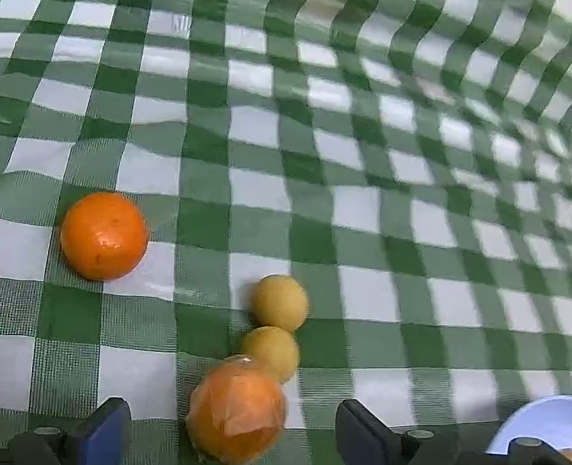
The camera is separated from pixel <185, 126> by 30 centimetres.
Looking through the camera, pixel <242, 366> is about 19 centimetres away.
Of pixel <546, 458> and pixel <71, 136>, the camera is farther from pixel <71, 136>.
The additional distance from the camera to pixel <222, 258>, beyond pixel <100, 350>, is 6 centimetres.
The depth of pixel <353, 84> is 40 centimetres.
